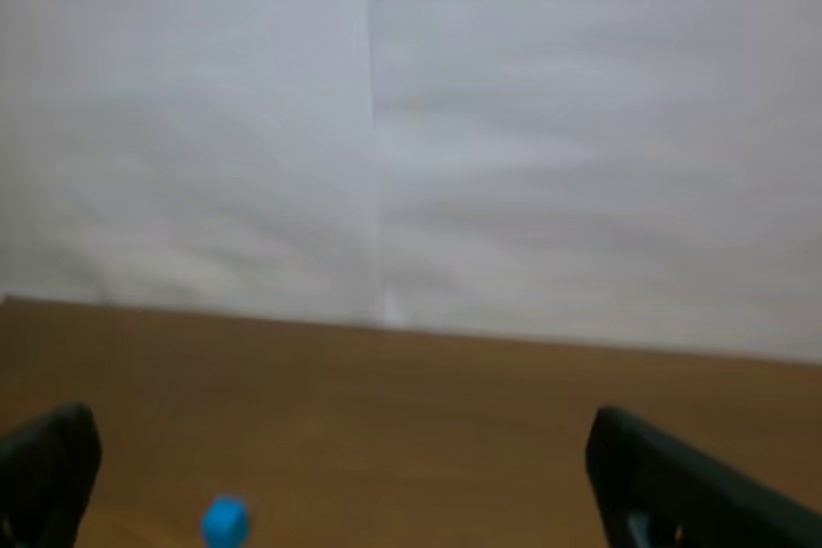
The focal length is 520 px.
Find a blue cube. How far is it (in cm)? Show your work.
Position in the image: (225, 522)
Endpoints: (201, 522), (248, 522)
Size in the image = 248 − 201 = 47 px
Physical size ≈ 3.7 cm
Distance from the camera = focal length × physical size / size in the image = 520 × 3.7 / 47 = 40.9 cm
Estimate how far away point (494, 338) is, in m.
0.674
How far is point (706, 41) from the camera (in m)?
0.483
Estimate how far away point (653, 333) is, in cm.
60.9
